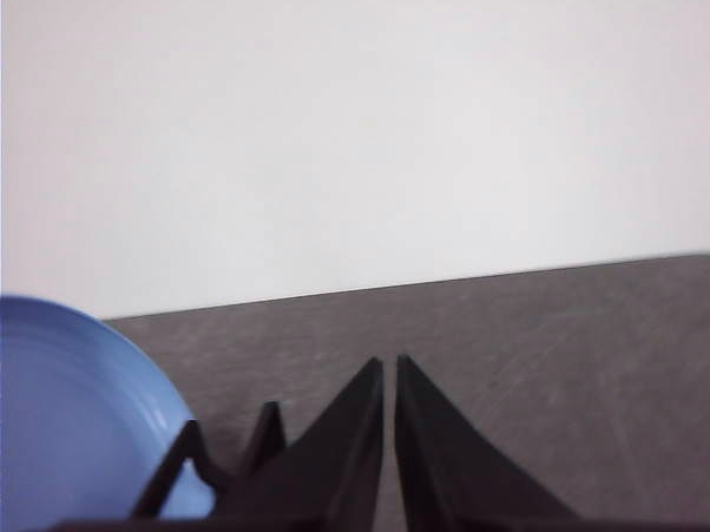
required lateral move for the blue plate at (71, 414):
Left
forward reach from fingertips to the blue plate at (71, 414):
16.9 cm
